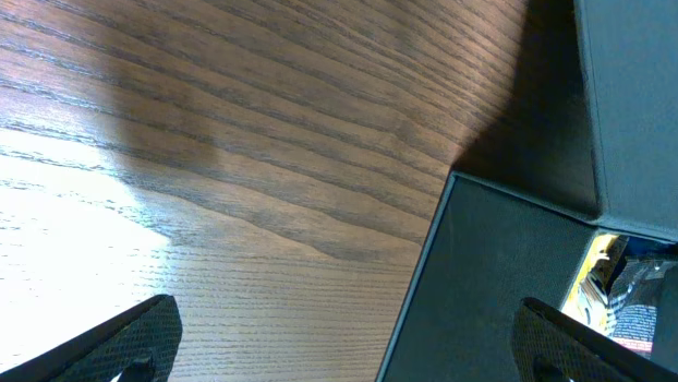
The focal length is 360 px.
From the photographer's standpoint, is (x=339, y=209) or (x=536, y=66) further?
(x=536, y=66)

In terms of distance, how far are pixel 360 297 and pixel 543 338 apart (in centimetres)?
13.2

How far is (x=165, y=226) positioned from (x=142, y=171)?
0.080ft

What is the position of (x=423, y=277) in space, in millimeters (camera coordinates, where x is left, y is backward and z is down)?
(-50, -209, 51)

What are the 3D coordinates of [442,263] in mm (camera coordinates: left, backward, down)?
(-58, -198, 41)

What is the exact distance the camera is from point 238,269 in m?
0.167

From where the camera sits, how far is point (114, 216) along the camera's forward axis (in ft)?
0.454

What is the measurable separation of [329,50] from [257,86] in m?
0.035

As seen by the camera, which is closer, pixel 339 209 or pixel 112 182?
pixel 112 182

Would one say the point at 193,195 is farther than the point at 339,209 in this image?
No

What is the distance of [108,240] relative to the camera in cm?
14.0

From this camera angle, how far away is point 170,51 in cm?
12.9

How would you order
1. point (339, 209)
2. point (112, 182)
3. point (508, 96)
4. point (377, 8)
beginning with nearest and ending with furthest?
point (112, 182), point (377, 8), point (339, 209), point (508, 96)

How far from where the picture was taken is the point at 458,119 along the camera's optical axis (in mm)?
193

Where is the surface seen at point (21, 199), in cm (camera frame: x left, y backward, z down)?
(11.0, -12.5, 0.3)

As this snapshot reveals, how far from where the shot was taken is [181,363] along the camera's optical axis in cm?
17.0

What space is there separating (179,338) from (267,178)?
7.8 cm

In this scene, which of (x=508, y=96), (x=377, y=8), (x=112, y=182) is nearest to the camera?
(x=112, y=182)

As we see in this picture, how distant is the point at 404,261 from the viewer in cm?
21.0

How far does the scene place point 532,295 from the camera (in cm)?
14.9

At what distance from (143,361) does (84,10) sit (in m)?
0.110

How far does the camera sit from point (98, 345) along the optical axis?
0.067m

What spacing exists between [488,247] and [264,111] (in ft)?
0.405
